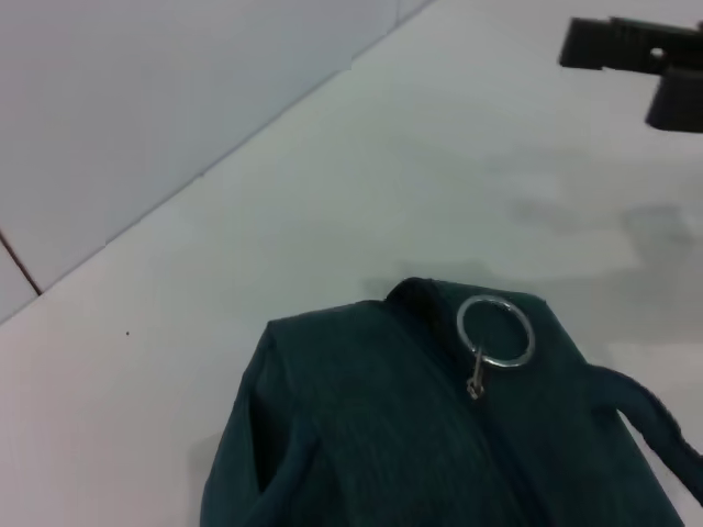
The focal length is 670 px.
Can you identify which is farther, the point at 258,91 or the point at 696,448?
the point at 258,91

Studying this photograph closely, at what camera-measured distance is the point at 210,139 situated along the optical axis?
0.456 meters

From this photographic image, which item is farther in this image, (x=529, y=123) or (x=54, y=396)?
(x=529, y=123)

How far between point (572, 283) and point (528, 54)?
0.746 ft

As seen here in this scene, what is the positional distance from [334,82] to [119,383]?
0.284 metres

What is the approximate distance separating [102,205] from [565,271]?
0.941 feet

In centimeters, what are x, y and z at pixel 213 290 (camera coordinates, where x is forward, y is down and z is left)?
(41.3, 1.5, 8.1)

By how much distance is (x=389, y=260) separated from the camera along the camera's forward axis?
42.4 centimetres

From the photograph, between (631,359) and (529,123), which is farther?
(529,123)

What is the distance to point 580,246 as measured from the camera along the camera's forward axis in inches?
16.84

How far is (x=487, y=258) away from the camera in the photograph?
0.424 metres

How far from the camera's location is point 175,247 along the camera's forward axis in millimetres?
434

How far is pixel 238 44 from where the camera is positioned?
16.81 inches

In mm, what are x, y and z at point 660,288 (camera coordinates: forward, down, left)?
(407, 13, -191)

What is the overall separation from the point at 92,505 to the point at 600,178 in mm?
374

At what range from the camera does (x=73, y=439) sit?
36.0 cm

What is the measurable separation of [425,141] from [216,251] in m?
0.173

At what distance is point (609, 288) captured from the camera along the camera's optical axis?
0.407 meters

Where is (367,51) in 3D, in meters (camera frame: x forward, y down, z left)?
(0.550, -0.177, -0.019)

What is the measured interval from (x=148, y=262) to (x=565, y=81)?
34.2cm

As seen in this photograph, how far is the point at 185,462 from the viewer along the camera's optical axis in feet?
1.147
